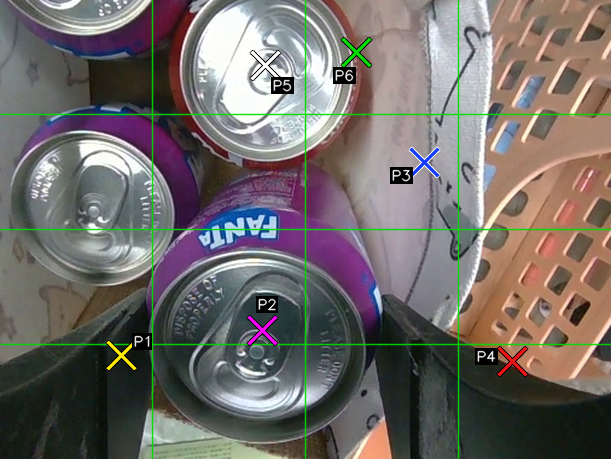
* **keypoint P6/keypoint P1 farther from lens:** keypoint P6
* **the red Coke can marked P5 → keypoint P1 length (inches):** 4
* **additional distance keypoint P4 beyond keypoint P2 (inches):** 6
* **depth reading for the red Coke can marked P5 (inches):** 6
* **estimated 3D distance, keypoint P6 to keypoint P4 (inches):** 8
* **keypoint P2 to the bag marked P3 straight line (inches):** 3
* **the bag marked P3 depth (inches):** 6
